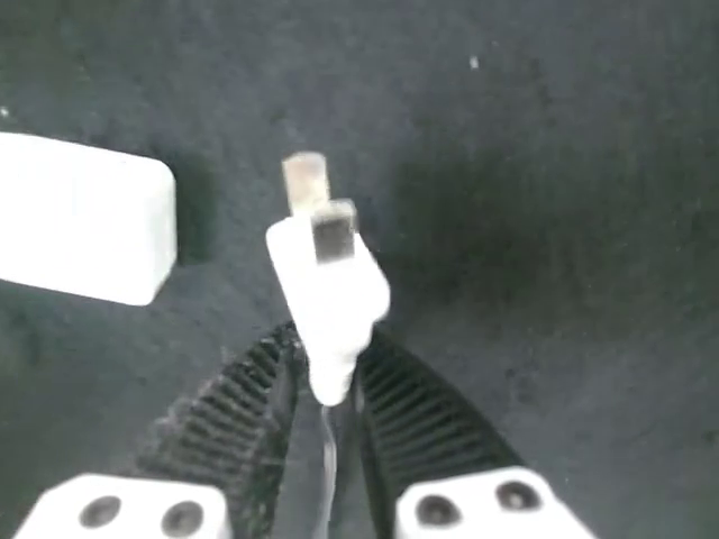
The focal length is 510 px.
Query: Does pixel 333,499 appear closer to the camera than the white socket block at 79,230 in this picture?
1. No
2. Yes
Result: 1.
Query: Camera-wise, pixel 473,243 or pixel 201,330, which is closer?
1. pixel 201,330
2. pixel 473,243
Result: 2.
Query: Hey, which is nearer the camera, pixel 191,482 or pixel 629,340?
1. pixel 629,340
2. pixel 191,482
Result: 2.
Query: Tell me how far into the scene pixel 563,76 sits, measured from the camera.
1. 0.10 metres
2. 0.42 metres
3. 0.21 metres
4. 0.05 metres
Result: 1.
